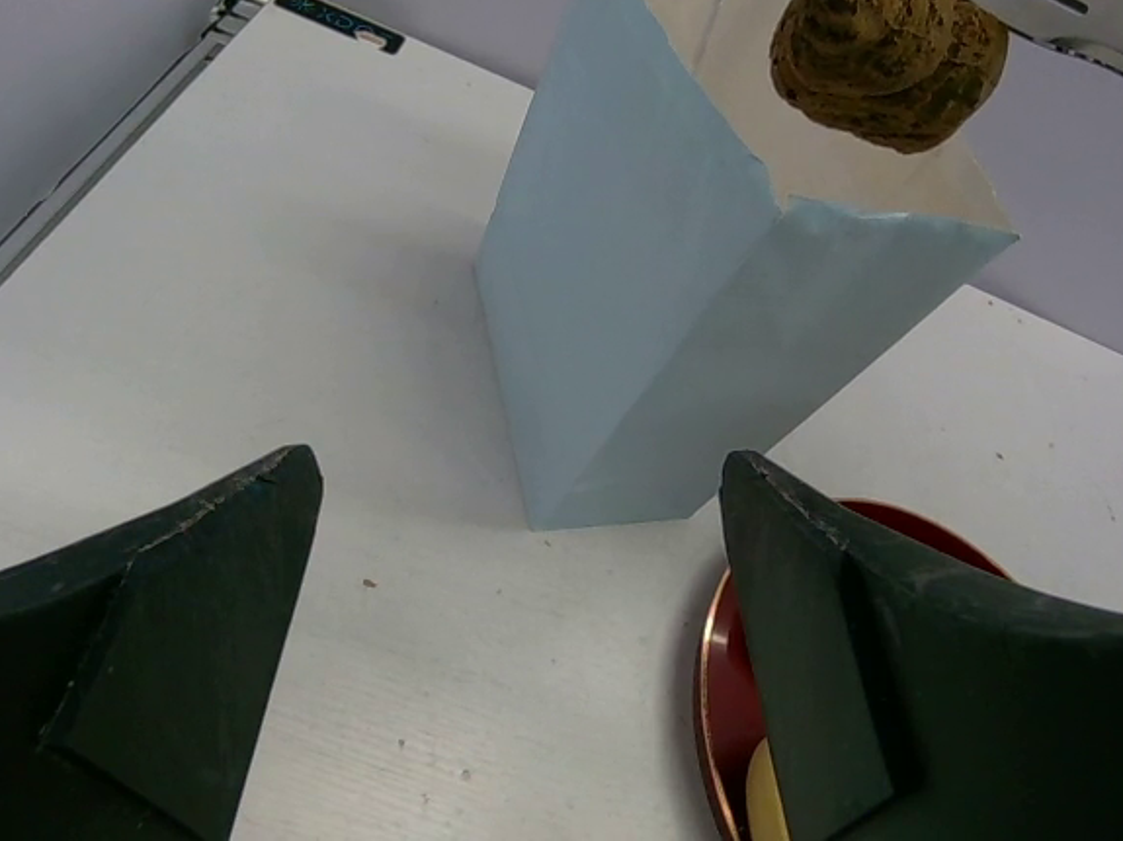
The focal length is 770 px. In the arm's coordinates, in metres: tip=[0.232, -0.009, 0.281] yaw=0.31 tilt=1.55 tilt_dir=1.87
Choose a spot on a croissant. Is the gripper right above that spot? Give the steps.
Croissant: at (885, 55)
Where the gripper would land: (325, 753)
Gap right in the picture ~ 0.092 m
Gap up in the picture ~ 0.129 m
Picture right, in the arm's axes = (cos(yaw), sin(yaw)) = (cos(0.31), sin(0.31)) = (0.952, 0.305)
Picture up, in the arm's axes = (-sin(yaw), cos(yaw)) = (-0.305, 0.952)
Move = gap right * picture right + gap up * picture up = 0.092 * (0.952, 0.305) + 0.129 * (-0.305, 0.952) = (0.048, 0.151) m
Goal = tip + move = (0.232, -0.009) + (0.048, 0.151) = (0.280, 0.142) m
Distance to move = sqrt(0.048**2 + 0.151**2) = 0.158 m
Lined up (within 0.02 m)? 0.158 >= 0.02, so no
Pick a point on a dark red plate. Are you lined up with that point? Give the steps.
Dark red plate: at (729, 728)
Where the gripper would land: (325, 753)
Gap right in the picture ~ 0.209 m
Gap up in the picture ~ 0.026 m
Picture right, in the arm's axes = (cos(yaw), sin(yaw)) = (cos(0.31), sin(0.31)) = (0.952, 0.305)
Picture up, in the arm's axes = (-sin(yaw), cos(yaw)) = (-0.305, 0.952)
Move = gap right * picture right + gap up * picture up = 0.209 * (0.952, 0.305) + 0.026 * (-0.305, 0.952) = (0.191, 0.088) m
Goal = tip + move = (0.232, -0.009) + (0.191, 0.088) = (0.423, 0.079) m
Distance to move = sqrt(0.191**2 + 0.088**2) = 0.210 m
Lined up (within 0.02 m)? 0.210 >= 0.02, so no
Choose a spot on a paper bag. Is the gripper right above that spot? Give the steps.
Paper bag: at (704, 256)
Where the gripper would land: (325, 753)
Gap right in the picture ~ 0.087 m
Gap up in the picture ~ 0.137 m
Picture right, in the arm's axes = (cos(yaw), sin(yaw)) = (cos(0.31), sin(0.31)) = (0.952, 0.305)
Picture up, in the arm's axes = (-sin(yaw), cos(yaw)) = (-0.305, 0.952)
Move = gap right * picture right + gap up * picture up = 0.087 * (0.952, 0.305) + 0.137 * (-0.305, 0.952) = (0.041, 0.157) m
Goal = tip + move = (0.232, -0.009) + (0.041, 0.157) = (0.273, 0.148) m
Distance to move = sqrt(0.041**2 + 0.157**2) = 0.162 m
Lined up (within 0.02 m)? 0.162 >= 0.02, so no
